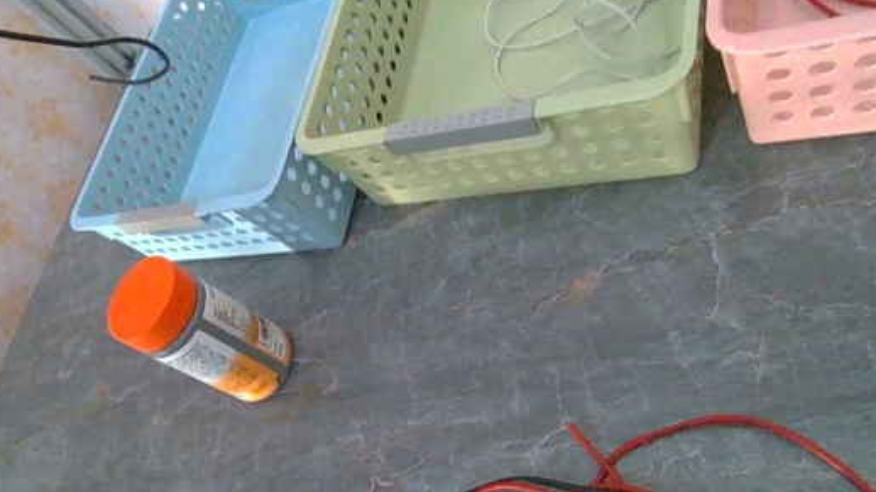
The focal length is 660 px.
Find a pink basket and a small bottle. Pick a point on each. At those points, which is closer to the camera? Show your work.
Pink basket: at (804, 70), depth ≈ 26.3 cm
Small bottle: at (164, 313), depth ≈ 34.5 cm
Depths: 26.3 < 34.5
Closer to the camera: pink basket
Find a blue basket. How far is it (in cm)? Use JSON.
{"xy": [198, 174], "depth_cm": 57.5}
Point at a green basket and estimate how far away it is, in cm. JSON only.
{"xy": [416, 5], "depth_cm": 48.7}
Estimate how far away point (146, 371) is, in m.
0.50
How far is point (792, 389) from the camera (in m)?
0.27
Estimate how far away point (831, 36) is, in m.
0.24
